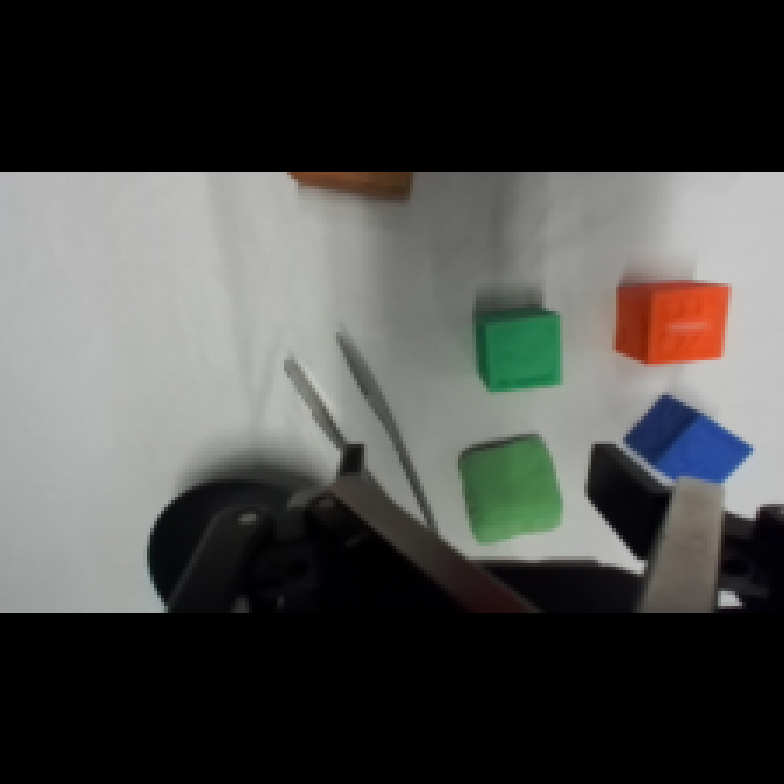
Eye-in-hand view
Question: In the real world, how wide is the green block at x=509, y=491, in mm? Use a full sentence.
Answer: Side to side, the width of the green block at x=509, y=491 is about 82 millimeters.

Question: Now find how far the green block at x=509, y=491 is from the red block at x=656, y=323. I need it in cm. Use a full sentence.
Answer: The estimated distance from the green block at x=509, y=491 to the red block at x=656, y=323 is 18.1 centimeters.

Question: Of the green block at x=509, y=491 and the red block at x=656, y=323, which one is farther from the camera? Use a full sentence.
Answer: Comparing the red block at x=656, y=323 with the green block at x=509, y=491, the object at greater depth is the green block.

